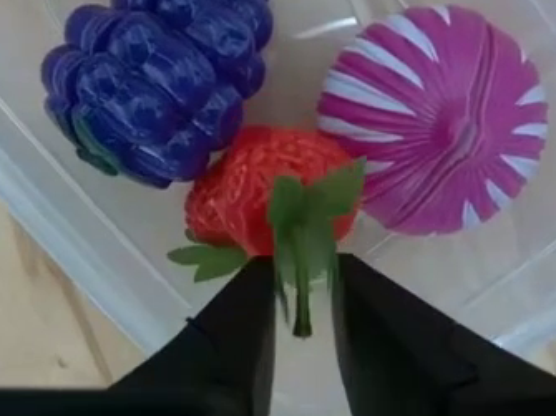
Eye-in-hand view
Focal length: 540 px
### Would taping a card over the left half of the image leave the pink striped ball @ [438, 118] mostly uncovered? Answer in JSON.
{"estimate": "yes"}

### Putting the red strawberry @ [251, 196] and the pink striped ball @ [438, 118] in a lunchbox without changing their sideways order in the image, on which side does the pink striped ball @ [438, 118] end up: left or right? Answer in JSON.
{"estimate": "right"}

